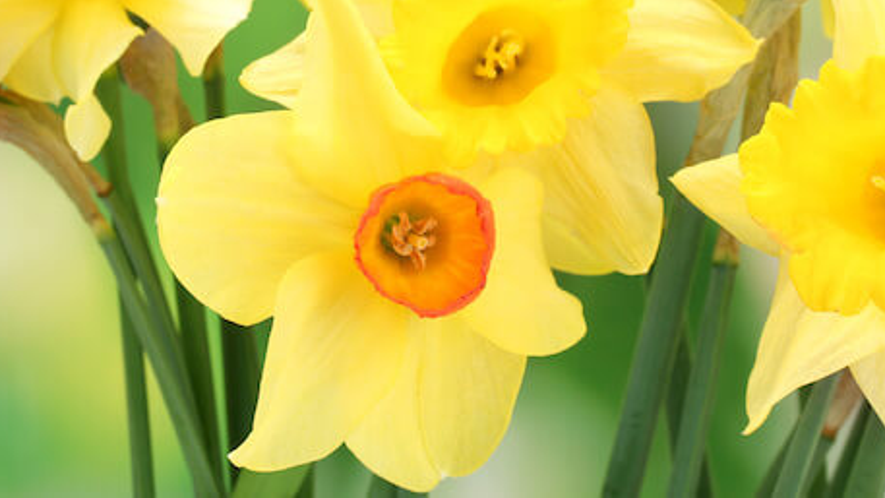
(1) will need to grip the flower center @ column 427, row 243, how wide is it
Solution: 0.022 metres
